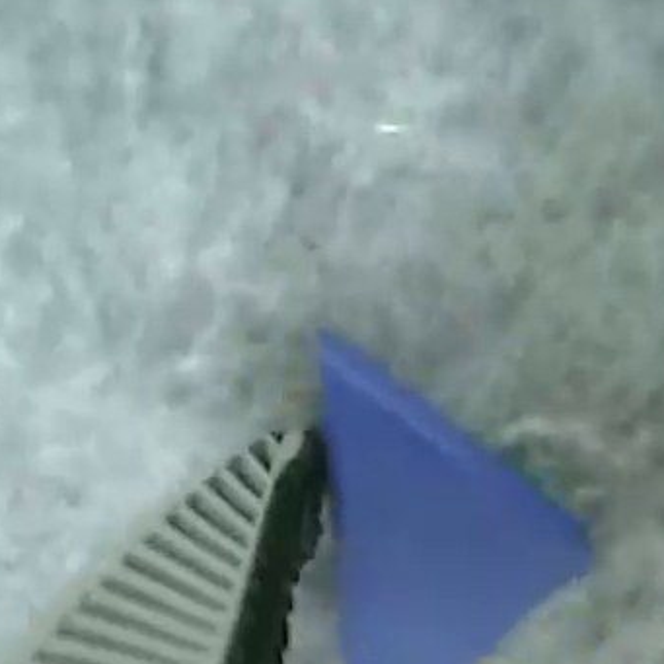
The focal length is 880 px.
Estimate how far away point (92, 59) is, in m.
0.091
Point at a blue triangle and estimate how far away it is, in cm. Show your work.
Position in the image: (454, 546)
Endpoints: (339, 548), (583, 529)
Size in the image = √((583 − 339)² + (548 − 529)²) = 245 px
True size ≈ 3.2 cm
Depth = focal length × true size / size in the image = 880 × 3.2 / 245 = 11.5 cm
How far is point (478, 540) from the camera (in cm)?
11.3
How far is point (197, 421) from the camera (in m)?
0.107
